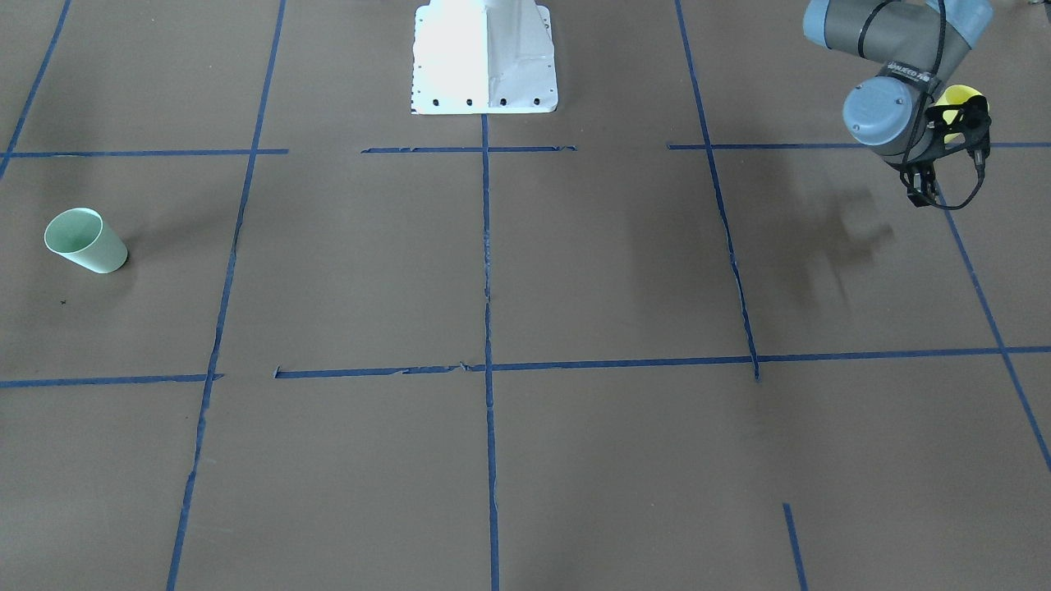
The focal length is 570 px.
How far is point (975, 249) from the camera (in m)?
0.96
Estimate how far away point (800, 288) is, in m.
0.91
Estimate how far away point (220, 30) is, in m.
1.08
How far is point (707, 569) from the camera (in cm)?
73.3
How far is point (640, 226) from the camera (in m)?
0.94
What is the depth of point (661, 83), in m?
1.08
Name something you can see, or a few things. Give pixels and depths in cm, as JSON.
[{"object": "green plastic cup", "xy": [81, 235], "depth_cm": 84.8}]
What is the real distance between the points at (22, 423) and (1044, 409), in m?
1.45
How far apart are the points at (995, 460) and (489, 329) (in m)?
0.75
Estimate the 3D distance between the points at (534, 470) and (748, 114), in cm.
75.7
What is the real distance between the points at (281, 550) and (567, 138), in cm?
77.5
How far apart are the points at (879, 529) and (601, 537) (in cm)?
37.6
